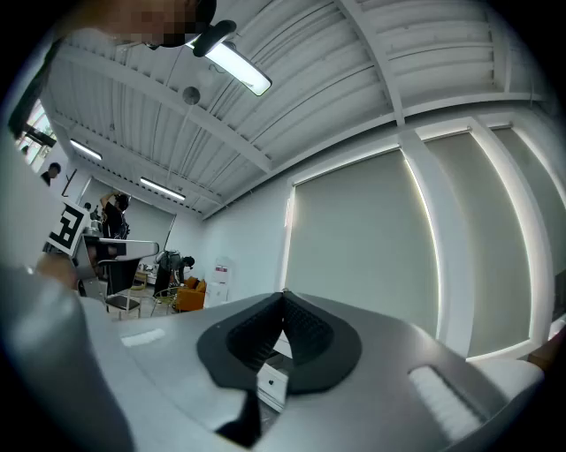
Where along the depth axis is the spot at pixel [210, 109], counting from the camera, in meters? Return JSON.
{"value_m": 1.28}
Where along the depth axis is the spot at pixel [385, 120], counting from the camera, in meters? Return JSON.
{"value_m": 1.02}
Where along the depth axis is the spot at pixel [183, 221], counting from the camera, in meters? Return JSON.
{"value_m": 4.05}
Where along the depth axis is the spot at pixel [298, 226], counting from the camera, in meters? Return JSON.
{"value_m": 1.77}
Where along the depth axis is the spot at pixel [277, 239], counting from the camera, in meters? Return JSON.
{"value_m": 1.72}
